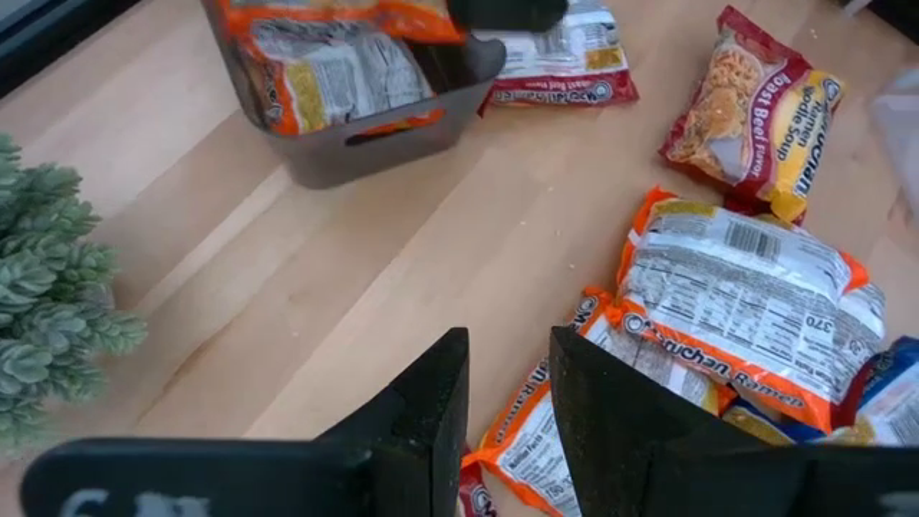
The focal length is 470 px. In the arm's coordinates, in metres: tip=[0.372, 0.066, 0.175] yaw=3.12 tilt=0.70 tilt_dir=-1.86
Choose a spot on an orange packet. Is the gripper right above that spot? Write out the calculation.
Orange packet: at (747, 303)
Where the gripper would land: (418, 388)
Offset right in the image ≈ 0.177 m
Offset up in the image ≈ 0.044 m
Image right, in the arm's axes = (cos(yaw), sin(yaw)) = (cos(3.12), sin(3.12)) = (-1.000, 0.022)
Image up, in the arm's axes = (-sin(yaw), cos(yaw)) = (-0.022, -1.000)
Move = offset right × image right + offset up × image up = 0.177 × (-1.000, 0.022) + 0.044 × (-0.022, -1.000) = (-0.178, -0.040) m
New position = tip + move = (0.372, 0.066) + (-0.178, -0.040) = (0.194, 0.026) m
Distance to move = √((-0.178)² + (-0.040)²) = 0.182 m
Lined up (within 0.02 m)? 0.182 ≥ 0.02, so no
